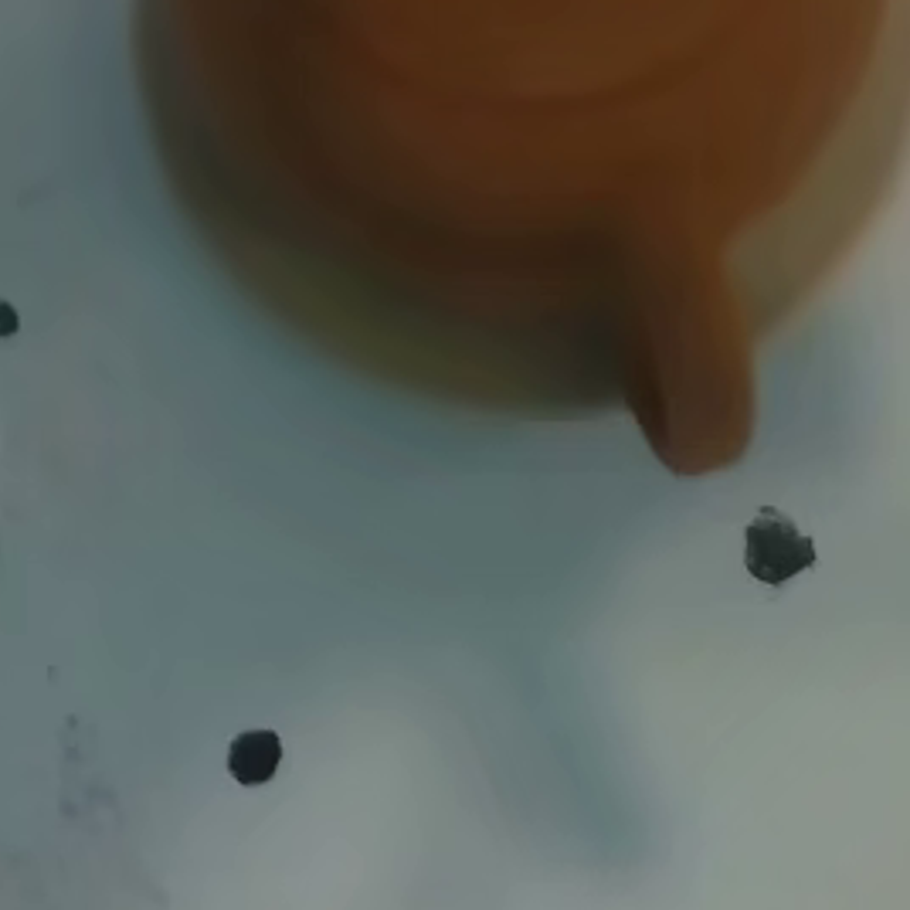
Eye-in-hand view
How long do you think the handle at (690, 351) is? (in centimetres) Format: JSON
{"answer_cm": 3.1}
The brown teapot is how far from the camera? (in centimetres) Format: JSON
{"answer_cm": 22.4}
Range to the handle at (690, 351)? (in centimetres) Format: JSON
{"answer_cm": 23.8}
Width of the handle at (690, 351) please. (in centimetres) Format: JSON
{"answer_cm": 1.5}
